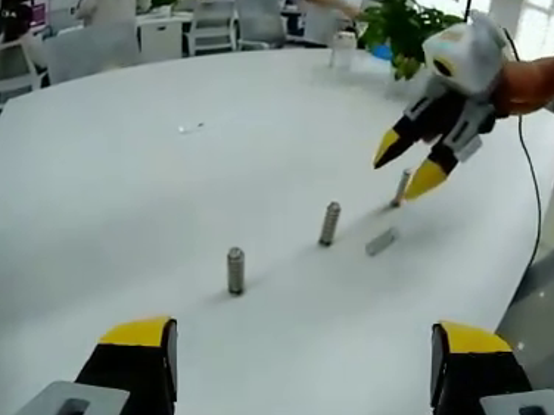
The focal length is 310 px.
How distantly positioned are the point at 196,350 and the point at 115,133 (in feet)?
1.535

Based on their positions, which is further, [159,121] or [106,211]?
[159,121]

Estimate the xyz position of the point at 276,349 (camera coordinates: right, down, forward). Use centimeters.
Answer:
(-0.3, 12.5, 25.5)

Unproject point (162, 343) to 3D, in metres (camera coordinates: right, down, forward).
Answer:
(-0.039, 0.046, 0.093)

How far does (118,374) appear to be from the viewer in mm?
74

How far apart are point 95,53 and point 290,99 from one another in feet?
2.876

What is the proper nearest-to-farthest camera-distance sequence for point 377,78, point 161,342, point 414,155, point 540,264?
point 161,342
point 540,264
point 414,155
point 377,78

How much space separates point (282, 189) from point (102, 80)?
77.2cm

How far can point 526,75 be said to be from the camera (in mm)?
227

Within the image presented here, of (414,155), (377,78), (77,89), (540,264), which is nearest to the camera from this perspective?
(540,264)

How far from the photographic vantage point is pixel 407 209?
0.422 m

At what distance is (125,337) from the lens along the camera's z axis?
0.092 metres

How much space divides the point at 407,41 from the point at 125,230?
812 millimetres

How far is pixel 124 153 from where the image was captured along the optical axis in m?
0.485

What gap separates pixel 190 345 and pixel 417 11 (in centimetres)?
94.3

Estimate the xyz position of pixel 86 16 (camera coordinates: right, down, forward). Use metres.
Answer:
(-1.491, -1.368, 1.698)

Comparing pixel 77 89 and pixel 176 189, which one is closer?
pixel 176 189

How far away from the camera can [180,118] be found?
605 millimetres

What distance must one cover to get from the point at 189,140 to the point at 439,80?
16.33 inches

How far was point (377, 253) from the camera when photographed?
351 millimetres

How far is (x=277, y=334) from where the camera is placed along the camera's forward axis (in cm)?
26.7

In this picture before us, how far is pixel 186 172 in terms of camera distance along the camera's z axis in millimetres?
455
